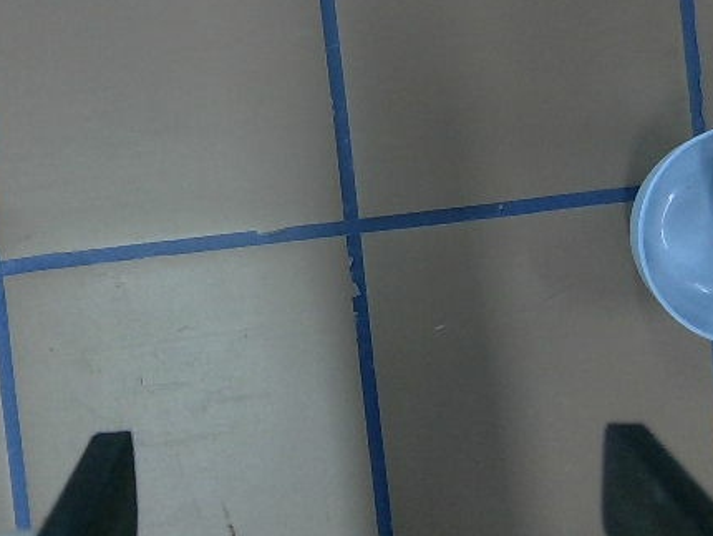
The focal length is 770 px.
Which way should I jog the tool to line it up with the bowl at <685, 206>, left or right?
Right
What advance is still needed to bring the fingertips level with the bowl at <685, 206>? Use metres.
0.359 metres
